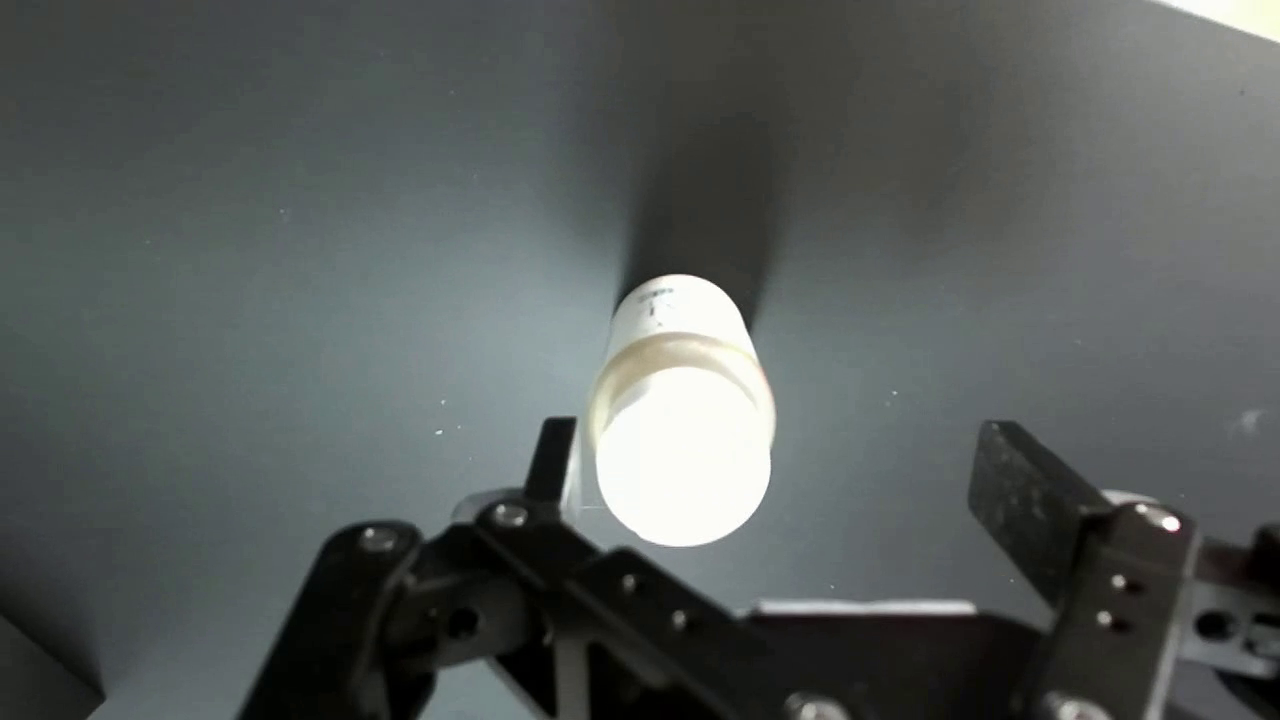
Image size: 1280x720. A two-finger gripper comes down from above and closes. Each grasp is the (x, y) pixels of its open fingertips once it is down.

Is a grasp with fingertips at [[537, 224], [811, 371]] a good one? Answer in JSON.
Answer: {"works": false, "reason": "slips"}

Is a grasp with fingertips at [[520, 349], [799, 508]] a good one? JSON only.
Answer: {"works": true}

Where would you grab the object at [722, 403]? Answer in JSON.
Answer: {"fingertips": [[555, 417], [811, 402]]}

